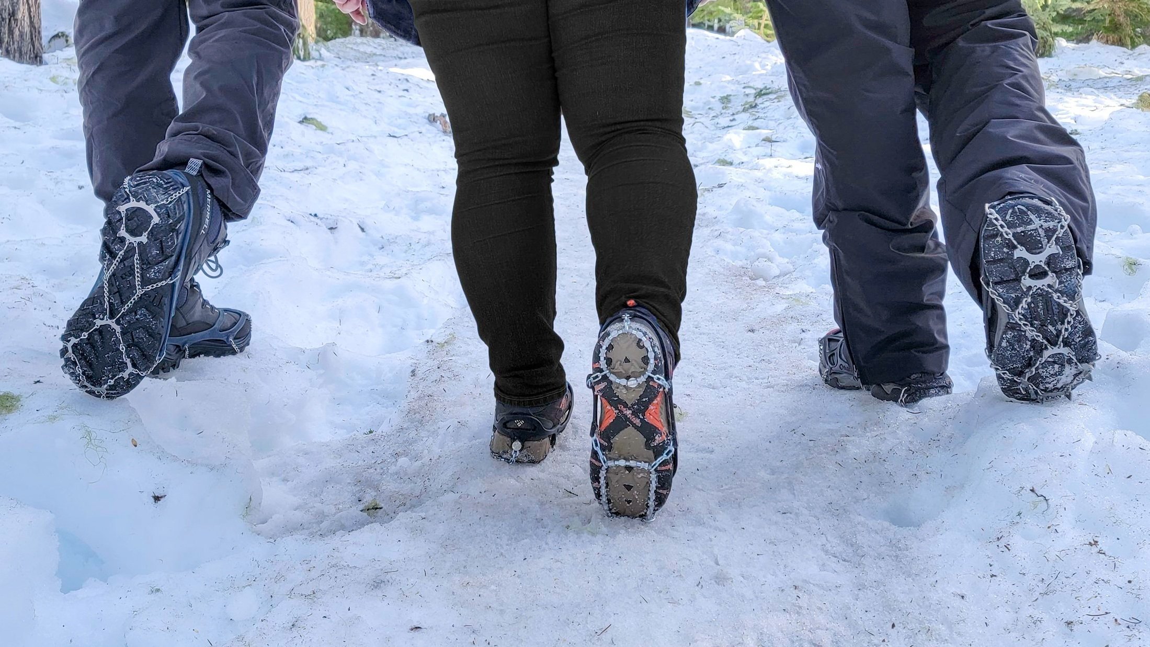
the hiking boot near 140,280 est. width (mm):
125
the hiking boot near 140,280 max extent (mm):
290
the hiking boot near 140,280 camera range (mm):
1151
